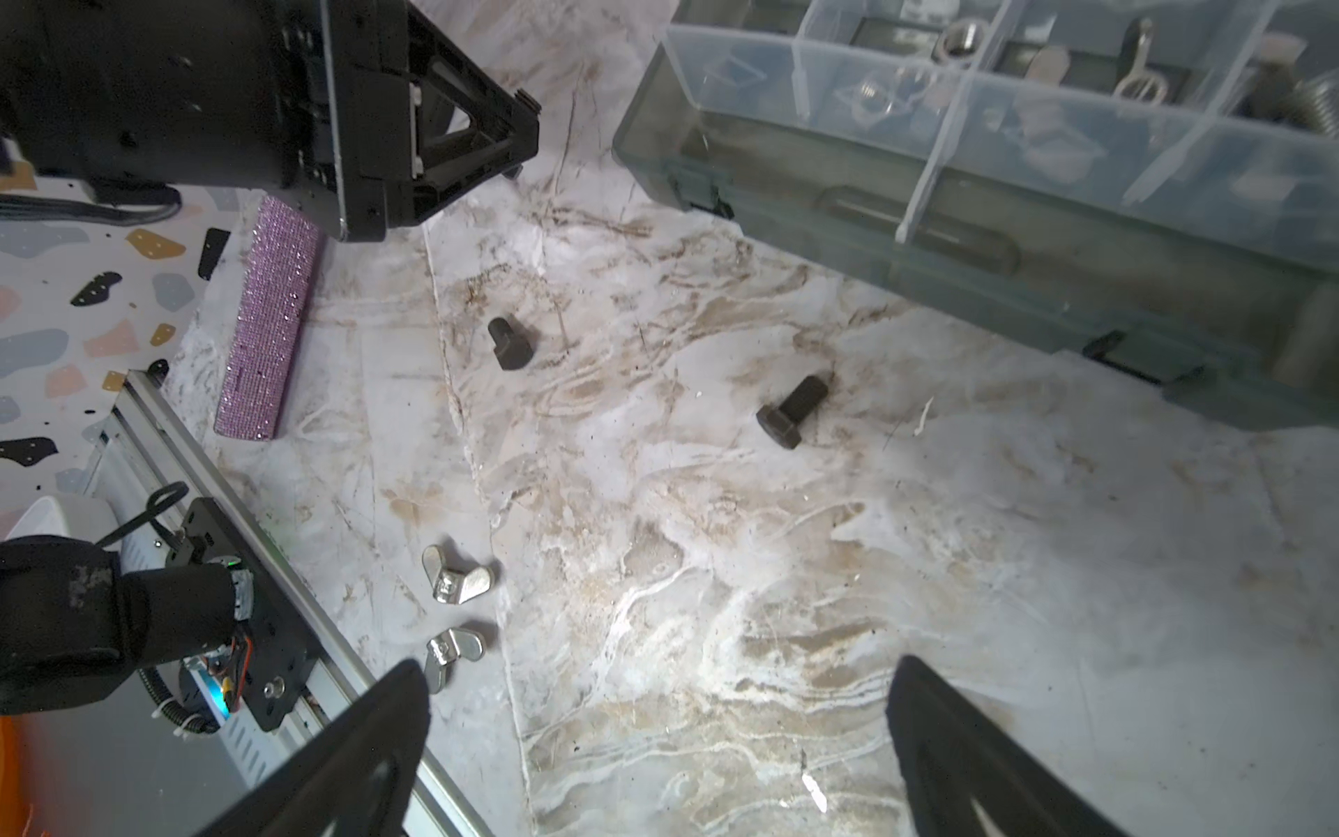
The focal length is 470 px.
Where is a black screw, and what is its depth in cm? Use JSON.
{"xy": [778, 420], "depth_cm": 22.1}
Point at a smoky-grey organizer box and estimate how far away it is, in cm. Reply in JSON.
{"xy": [1109, 228], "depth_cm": 20.1}
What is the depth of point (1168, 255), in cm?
19.2
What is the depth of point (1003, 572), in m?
0.199
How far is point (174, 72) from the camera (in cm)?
11.8
